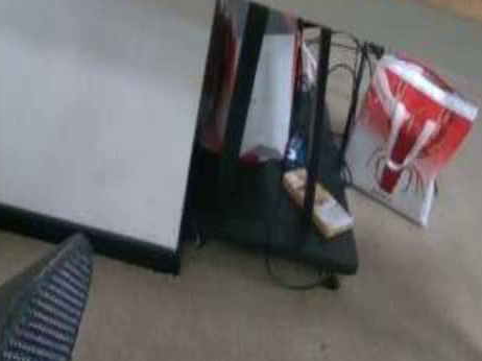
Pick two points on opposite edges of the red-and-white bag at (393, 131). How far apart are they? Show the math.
Real size ≈ 26.1 cm
Endpoints: (359, 115), (450, 158)
Size in the image = sqrt((450 - 359)^2 + (158 - 115)^2) = 101 px
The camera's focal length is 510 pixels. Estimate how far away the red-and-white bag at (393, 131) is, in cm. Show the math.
Distance from the camera = focal length * real size / size in the image = 510 * 26.1 / 101 = 131.8 cm
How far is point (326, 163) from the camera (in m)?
1.39
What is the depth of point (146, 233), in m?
1.03
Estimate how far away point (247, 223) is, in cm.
112.9
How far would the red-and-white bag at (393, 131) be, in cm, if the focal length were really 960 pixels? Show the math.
Distance from the camera = focal length * real size / size in the image = 960 * 26.1 / 101 = 248.1 cm
